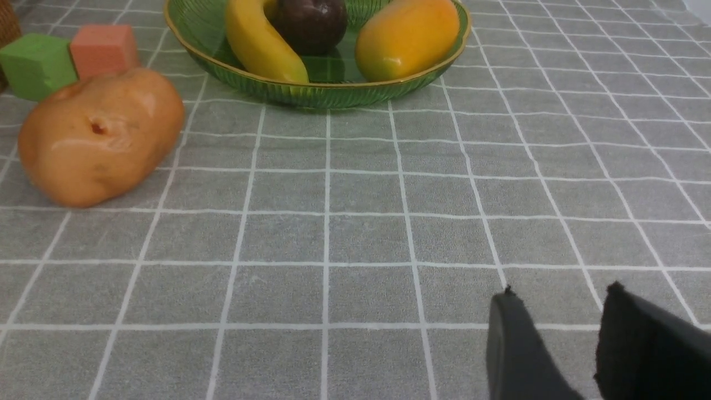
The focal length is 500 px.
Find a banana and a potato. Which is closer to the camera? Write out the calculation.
Banana: at (261, 41), depth ≈ 38.2 cm
Potato: at (100, 136), depth ≈ 26.9 cm
Compare the depths: 26.9 < 38.2
Closer: potato
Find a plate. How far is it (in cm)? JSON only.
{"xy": [334, 95], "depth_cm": 36.1}
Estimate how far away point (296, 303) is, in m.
0.256
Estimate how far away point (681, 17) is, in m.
0.568
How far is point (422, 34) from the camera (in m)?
0.388
